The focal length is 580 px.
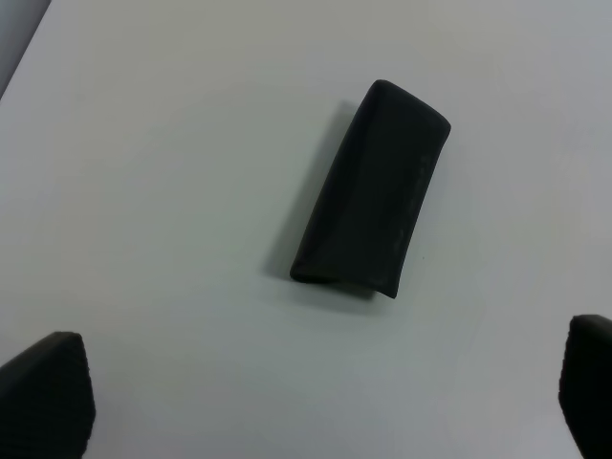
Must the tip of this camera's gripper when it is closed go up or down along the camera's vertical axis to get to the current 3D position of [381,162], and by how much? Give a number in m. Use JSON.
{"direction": "up", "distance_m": 0.075}

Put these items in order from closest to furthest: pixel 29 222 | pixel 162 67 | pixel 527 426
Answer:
pixel 527 426
pixel 29 222
pixel 162 67

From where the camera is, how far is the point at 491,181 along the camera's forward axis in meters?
0.453

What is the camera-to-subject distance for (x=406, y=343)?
1.240ft

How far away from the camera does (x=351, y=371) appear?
1.201ft

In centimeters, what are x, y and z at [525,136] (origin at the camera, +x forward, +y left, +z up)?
(48.0, -17.7, 7.7)

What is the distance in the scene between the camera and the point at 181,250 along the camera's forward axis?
40.5 centimetres

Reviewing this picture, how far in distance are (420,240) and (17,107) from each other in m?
0.328

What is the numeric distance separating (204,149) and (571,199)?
11.17 inches

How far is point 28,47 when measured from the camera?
494 millimetres

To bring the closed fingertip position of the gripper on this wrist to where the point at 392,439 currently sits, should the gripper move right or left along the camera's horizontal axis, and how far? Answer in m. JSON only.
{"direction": "right", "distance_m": 0.046}

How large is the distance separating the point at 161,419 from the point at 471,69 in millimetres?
384

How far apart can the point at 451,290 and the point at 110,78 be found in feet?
1.053

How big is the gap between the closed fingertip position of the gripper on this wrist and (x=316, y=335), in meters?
0.261

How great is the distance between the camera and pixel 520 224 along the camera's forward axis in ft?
1.420

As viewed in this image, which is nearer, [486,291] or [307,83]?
[486,291]

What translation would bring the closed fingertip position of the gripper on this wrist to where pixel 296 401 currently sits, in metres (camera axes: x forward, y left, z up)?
(0.235, 0.011, -0.075)

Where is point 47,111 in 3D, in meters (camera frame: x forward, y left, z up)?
(0.462, 0.205, 0.094)

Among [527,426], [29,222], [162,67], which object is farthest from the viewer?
[162,67]

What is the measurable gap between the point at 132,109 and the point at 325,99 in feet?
0.515

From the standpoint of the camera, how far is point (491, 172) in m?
0.458

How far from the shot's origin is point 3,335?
14.39 inches

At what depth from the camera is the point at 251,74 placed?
1.641ft

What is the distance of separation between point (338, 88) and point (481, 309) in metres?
0.222

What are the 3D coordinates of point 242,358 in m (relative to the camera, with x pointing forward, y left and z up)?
(0.367, 0.042, -0.080)

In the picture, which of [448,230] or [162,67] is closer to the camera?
[448,230]

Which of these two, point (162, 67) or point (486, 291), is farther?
point (162, 67)
